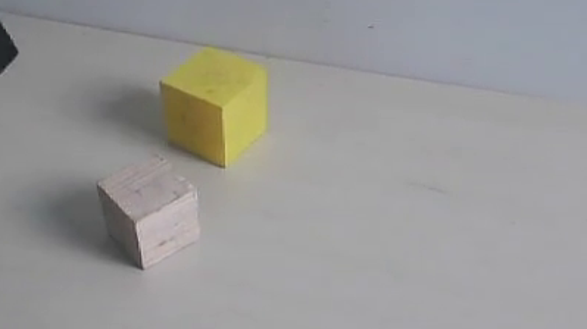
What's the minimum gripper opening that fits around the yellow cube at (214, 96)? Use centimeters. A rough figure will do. About 8 centimeters across.
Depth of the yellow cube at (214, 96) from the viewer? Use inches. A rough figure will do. 21 inches.
